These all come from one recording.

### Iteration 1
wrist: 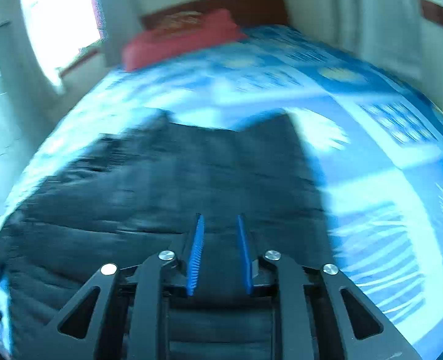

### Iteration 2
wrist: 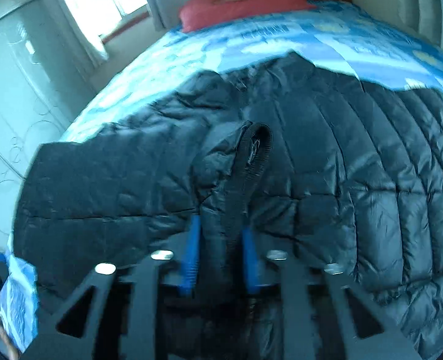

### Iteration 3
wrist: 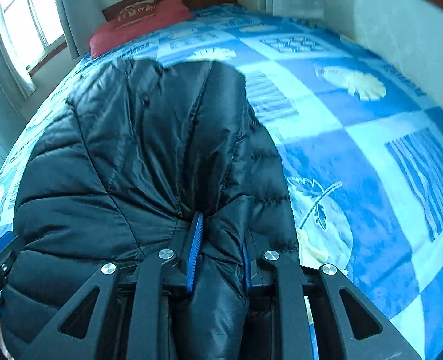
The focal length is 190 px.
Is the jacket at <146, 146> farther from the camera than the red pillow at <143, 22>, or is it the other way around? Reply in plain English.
Between the red pillow at <143, 22> and the jacket at <146, 146>, the one that lies farther from the camera is the red pillow.
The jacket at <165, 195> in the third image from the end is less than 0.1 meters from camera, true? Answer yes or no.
no
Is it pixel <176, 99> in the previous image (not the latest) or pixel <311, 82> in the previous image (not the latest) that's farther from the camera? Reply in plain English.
Between pixel <176, 99> in the previous image (not the latest) and pixel <311, 82> in the previous image (not the latest), the greater distance from the camera belongs to pixel <176, 99> in the previous image (not the latest).
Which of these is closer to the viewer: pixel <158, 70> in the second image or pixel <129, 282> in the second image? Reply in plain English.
Measured from the camera, the closer of pixel <158, 70> in the second image and pixel <129, 282> in the second image is pixel <129, 282> in the second image.
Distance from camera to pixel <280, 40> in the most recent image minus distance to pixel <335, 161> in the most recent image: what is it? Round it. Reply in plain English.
Taking pixel <335, 161> in the most recent image as the reference, pixel <280, 40> in the most recent image is farther away by 0.23 meters.
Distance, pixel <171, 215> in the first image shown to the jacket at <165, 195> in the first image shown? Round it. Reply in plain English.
A straight line from pixel <171, 215> in the first image shown to the jacket at <165, 195> in the first image shown would be 0.03 meters long.
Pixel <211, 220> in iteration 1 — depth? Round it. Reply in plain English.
By my estimate, pixel <211, 220> in iteration 1 is 0.19 meters from the camera.
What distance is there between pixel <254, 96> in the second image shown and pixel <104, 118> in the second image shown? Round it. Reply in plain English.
The Euclidean distance from pixel <254, 96> in the second image shown to pixel <104, 118> in the second image shown measures 0.36 meters.
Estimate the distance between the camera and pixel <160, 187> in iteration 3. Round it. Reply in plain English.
The camera is separated from pixel <160, 187> in iteration 3 by 0.14 meters.
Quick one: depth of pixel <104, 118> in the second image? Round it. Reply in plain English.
Along the camera's viewing axis, pixel <104, 118> in the second image is 0.36 meters out.
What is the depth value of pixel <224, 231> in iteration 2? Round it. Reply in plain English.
The camera sees pixel <224, 231> in iteration 2 at a depth of 0.12 meters.
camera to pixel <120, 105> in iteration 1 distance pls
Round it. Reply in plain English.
Pixel <120, 105> in iteration 1 lies at roughly 0.52 meters from the camera.
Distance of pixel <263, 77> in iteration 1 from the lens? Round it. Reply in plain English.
The picture puts pixel <263, 77> in iteration 1 at a depth of 0.42 meters.
